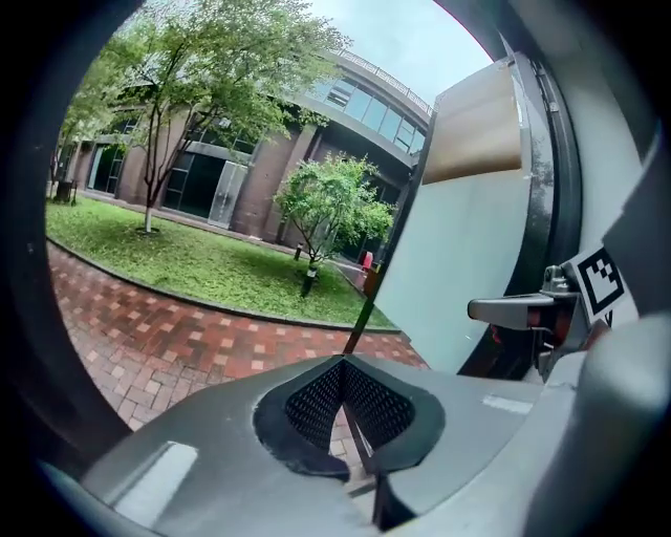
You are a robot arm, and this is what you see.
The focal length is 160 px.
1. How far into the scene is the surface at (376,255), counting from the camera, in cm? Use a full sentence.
The surface at (376,255) sits 781.8 centimeters from the camera.
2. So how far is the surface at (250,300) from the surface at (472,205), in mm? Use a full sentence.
Going straight from the surface at (250,300) to the surface at (472,205) covers 2230 millimeters.
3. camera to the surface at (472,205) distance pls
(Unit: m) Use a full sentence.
The camera sees the surface at (472,205) at a depth of 0.494 meters.
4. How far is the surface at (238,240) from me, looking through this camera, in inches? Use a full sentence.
Looking through the camera, the surface at (238,240) is about 172.8 inches away.
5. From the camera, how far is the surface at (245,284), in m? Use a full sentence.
In this image, the depth of the surface at (245,284) is roughly 2.147 meters.
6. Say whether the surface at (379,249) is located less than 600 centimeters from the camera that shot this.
No
